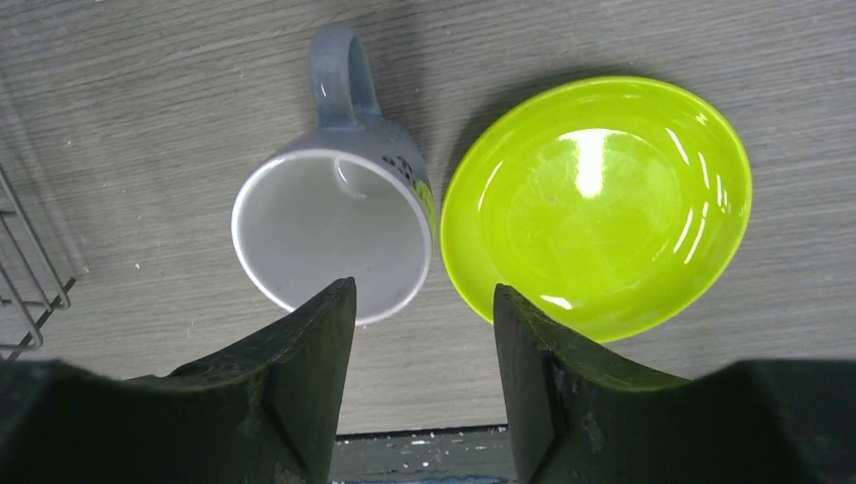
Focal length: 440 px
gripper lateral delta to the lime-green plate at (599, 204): right by 3.6in
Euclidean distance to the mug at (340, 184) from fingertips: 3.4in
